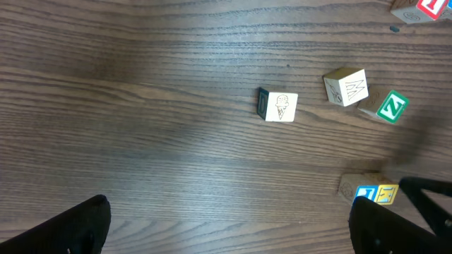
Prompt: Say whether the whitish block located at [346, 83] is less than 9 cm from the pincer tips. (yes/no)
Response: no

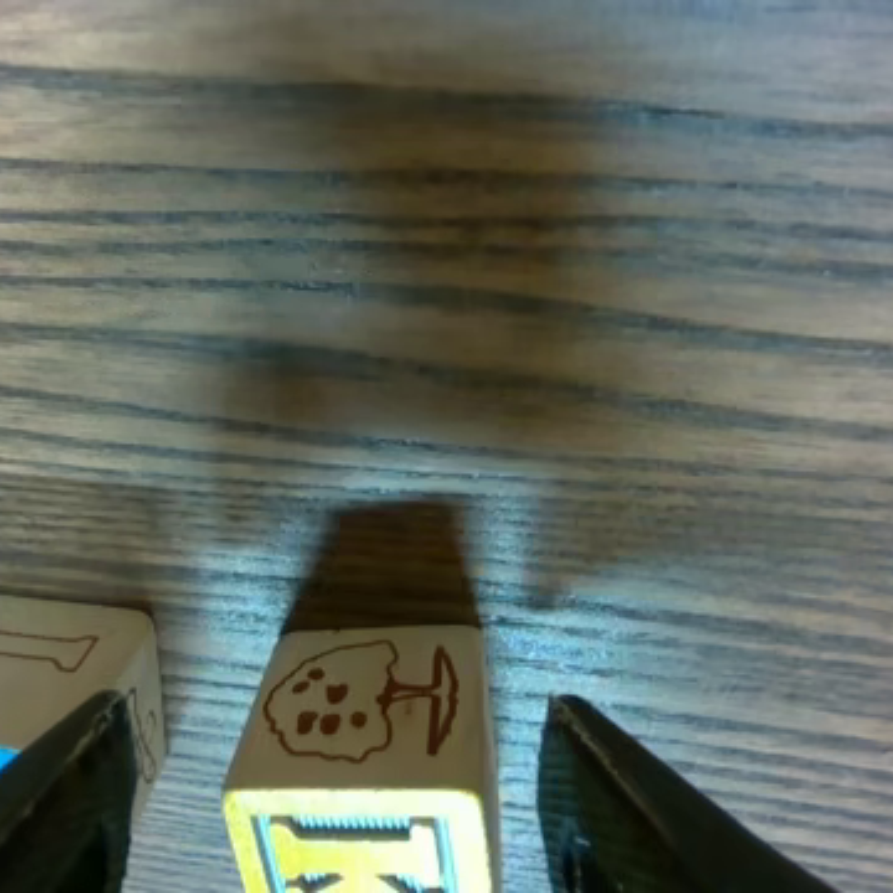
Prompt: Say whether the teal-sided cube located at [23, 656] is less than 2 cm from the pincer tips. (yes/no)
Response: no

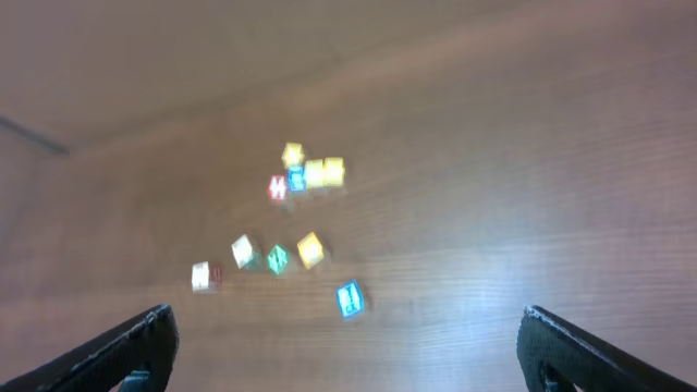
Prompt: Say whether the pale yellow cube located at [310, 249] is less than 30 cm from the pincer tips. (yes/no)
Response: no

